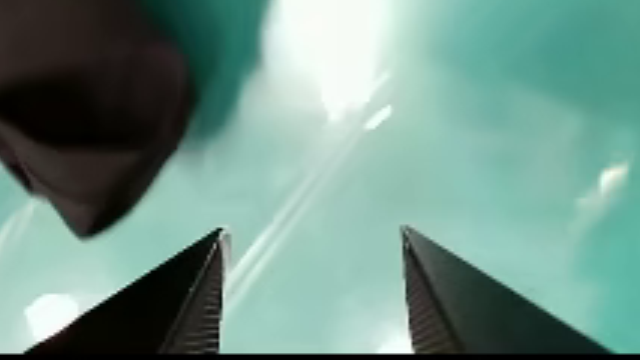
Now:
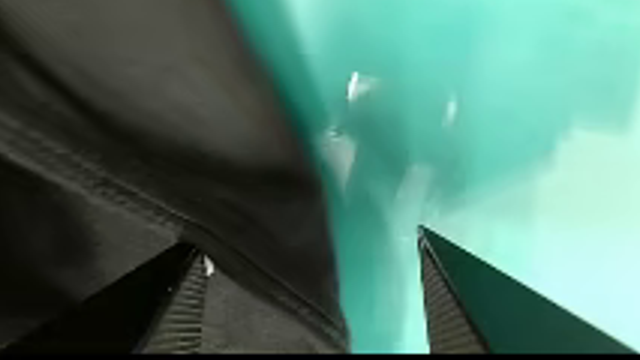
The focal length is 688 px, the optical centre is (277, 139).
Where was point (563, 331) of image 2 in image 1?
on the gripper
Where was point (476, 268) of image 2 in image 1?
on the gripper
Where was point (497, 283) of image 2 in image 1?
on the gripper
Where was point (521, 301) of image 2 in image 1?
on the gripper
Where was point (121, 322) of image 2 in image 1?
on the gripper
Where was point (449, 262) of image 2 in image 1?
on the gripper
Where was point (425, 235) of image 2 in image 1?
on the gripper
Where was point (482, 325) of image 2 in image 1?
on the gripper
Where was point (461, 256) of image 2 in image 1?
on the gripper
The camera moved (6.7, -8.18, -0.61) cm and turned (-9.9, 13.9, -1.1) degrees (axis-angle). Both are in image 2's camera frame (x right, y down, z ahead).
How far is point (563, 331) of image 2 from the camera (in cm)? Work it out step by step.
Match in image 1: it moves with the camera, so can't triangulate
Depth by eye ≈ 10.9 cm
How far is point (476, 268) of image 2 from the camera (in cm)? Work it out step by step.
Match in image 1: it moves with the camera, so can't triangulate
Depth by eye ≈ 13.7 cm
